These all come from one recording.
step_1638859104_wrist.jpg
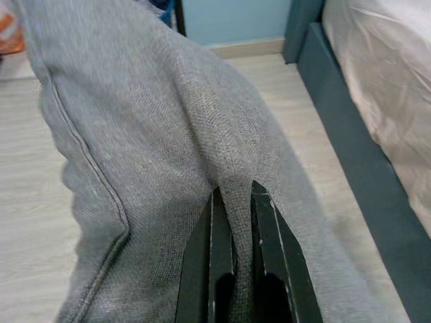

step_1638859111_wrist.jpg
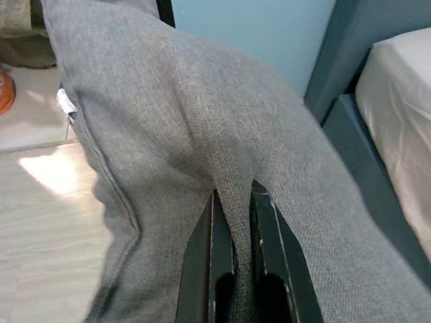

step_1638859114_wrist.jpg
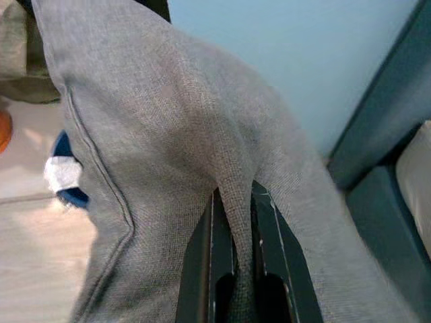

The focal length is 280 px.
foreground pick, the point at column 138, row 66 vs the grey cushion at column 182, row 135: the grey cushion at column 182, row 135
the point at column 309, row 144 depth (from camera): 0.15 metres
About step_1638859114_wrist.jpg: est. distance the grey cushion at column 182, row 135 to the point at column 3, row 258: 0.85 metres
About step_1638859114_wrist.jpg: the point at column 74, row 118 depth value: 0.15 metres
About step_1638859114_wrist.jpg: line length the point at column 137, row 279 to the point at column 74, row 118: 0.10 metres
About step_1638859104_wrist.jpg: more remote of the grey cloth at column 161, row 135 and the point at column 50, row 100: the point at column 50, row 100
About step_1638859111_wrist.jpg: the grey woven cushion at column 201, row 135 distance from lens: 0.09 metres
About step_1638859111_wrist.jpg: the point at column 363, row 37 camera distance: 0.64 metres
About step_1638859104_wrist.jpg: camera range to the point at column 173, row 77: 0.12 metres
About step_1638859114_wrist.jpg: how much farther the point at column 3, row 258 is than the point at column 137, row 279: 0.61 metres
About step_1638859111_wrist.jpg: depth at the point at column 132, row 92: 0.13 metres
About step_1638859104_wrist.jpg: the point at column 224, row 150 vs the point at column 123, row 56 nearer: the point at column 224, row 150
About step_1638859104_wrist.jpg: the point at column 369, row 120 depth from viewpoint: 0.71 metres
